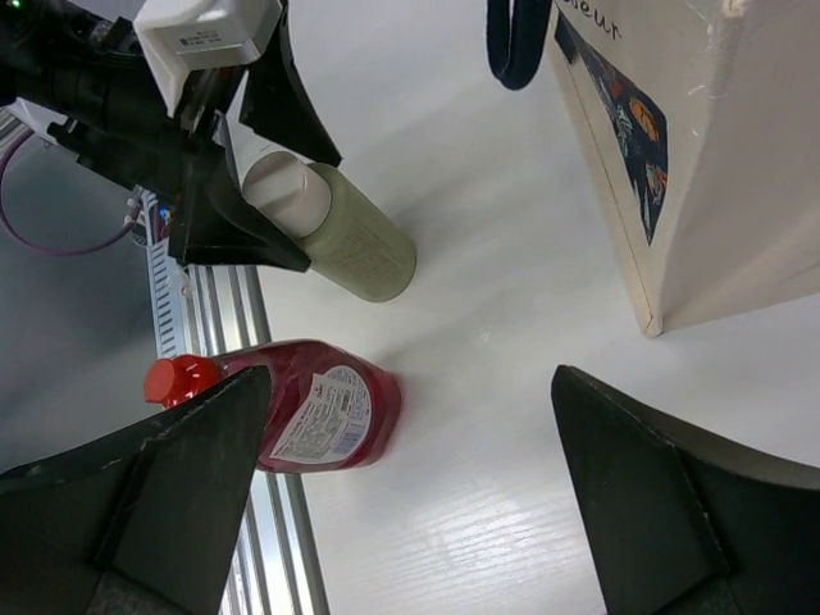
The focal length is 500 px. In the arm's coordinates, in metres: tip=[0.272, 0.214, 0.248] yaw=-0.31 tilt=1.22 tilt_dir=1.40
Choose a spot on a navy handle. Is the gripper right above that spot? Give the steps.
Navy handle: at (519, 45)
Where the gripper would land: (538, 438)
Error right in the image: about 0.038 m (measured in the arm's xy plane; from this camera angle, the point appears left of the landing spot)
Error up in the image: about 0.146 m
Image right, in the arm's axes = (cos(yaw), sin(yaw)) = (cos(-0.31), sin(-0.31)) = (0.952, -0.305)
Image up, in the arm's axes = (-sin(yaw), cos(yaw)) = (0.305, 0.952)
Move = error right * image right + error up * image up = 0.038 * (0.952, -0.305) + 0.146 * (0.305, 0.952) = (0.081, 0.127) m
Target = tip + move = (0.272, 0.214) + (0.081, 0.127) = (0.353, 0.341) m
Distance to move = sqrt(0.081^2 + 0.127^2) = 0.151 m
Lined up (within 0.02 m)? 0.151 >= 0.02, so no
